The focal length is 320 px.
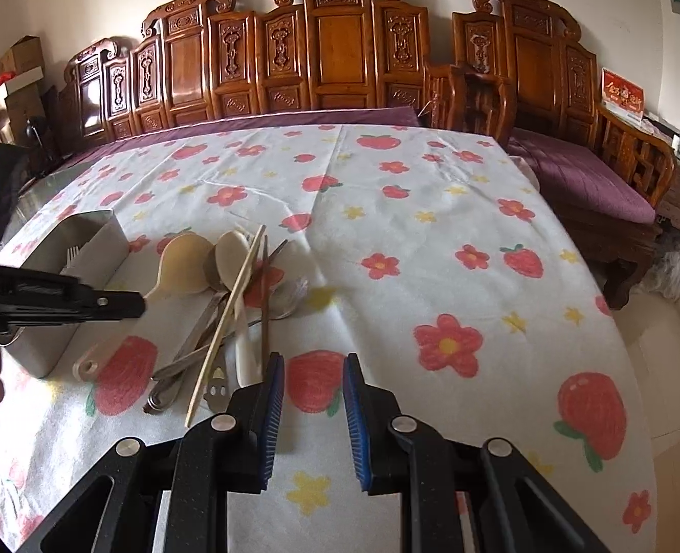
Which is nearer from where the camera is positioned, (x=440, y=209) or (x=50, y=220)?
(x=440, y=209)

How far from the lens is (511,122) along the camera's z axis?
23.64 inches

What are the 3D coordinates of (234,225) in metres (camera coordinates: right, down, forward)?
(-0.121, -0.060, 0.344)

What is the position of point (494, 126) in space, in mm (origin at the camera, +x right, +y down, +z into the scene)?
(412, -392, 692)

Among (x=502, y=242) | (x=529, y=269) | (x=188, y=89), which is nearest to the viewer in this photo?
(x=529, y=269)

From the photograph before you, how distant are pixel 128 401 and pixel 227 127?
112.4cm

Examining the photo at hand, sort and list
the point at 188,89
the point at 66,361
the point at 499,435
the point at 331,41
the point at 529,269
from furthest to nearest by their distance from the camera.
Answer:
the point at 188,89, the point at 331,41, the point at 529,269, the point at 66,361, the point at 499,435

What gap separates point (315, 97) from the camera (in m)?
1.12

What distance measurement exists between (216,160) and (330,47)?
34.74 inches

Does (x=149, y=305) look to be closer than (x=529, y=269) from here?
Yes

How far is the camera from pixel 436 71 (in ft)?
2.46

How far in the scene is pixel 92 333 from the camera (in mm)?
230

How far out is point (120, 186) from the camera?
483 millimetres

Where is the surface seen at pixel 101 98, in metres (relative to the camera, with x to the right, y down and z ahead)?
(-1.289, -1.017, 1.156)

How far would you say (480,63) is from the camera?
37.35 inches

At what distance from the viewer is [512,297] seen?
0.25 meters

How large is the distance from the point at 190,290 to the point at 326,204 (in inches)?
7.34

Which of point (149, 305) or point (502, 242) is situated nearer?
point (149, 305)

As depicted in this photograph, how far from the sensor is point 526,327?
0.23 metres

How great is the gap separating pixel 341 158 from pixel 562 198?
0.60m

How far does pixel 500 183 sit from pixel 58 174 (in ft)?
3.92

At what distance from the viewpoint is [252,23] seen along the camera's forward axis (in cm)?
96.8

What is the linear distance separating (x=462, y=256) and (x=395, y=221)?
0.08 metres
